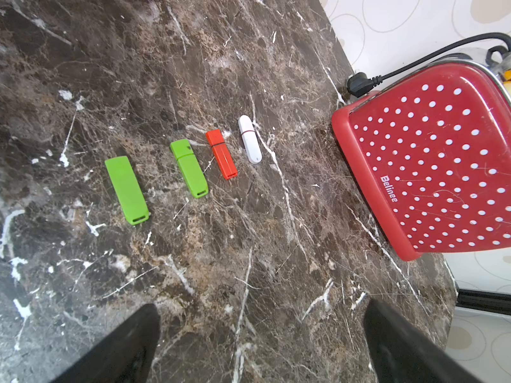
In the camera picture, the vertical way to aim at the red drive located at <214, 134> is up.
The planar move that aligns the end effector with the green USB drive located at <193, 174> is 76 mm left and 2 mm up.
Relative to the gripper, the red drive located at <214, 134> is on the left.
The gripper's remaining advance to be level with the red drive located at <214, 134> is 185 mm.
The along-axis distance from the fingertips to the green USB drive located at <193, 174> works out to 143 mm.
